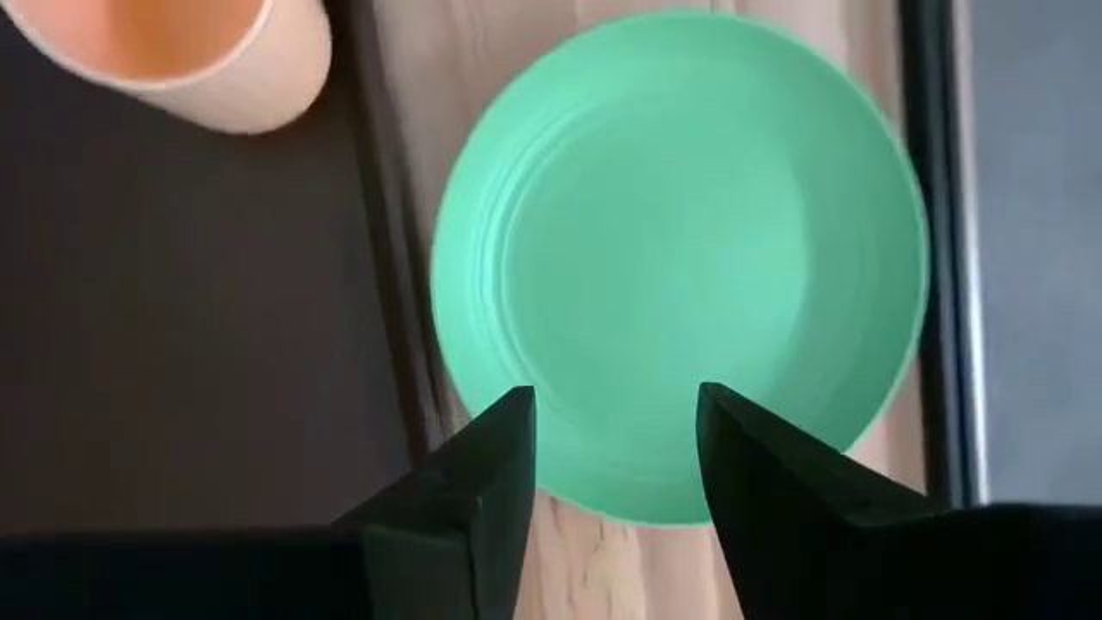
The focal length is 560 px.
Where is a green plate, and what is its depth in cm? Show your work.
Position in the image: (691, 224)
Endpoints: (454, 382), (899, 141)
Size in pixels = sqrt((899 - 454)**2 + (382 - 141)**2) = 506 px
Physical size ~ 25.0 cm
Distance from the camera = focal length * physical size / size in pixels = 560 * 25.0 / 506 = 27.7 cm
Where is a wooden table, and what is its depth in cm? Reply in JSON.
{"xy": [577, 560], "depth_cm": 30.9}
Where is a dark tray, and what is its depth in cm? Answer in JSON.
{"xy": [173, 328], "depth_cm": 26.7}
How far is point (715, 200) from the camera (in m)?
0.303
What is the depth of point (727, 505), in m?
0.088
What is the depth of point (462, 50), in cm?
27.8
